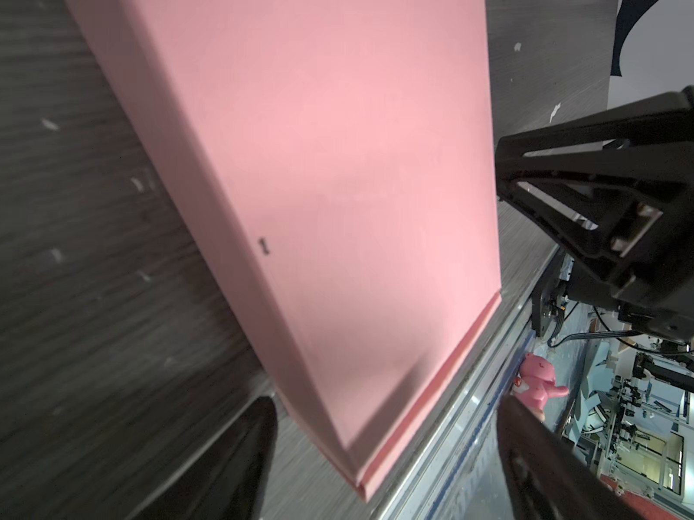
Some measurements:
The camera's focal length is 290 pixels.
The range from the camera to the point at 316,69 is 2.4 in.
Seen from the camera, the point at 190,280 lies at a depth of 3.6 in.
Measured point to point, the point at 109,81 and the point at 316,69 are 1.9 in apart.
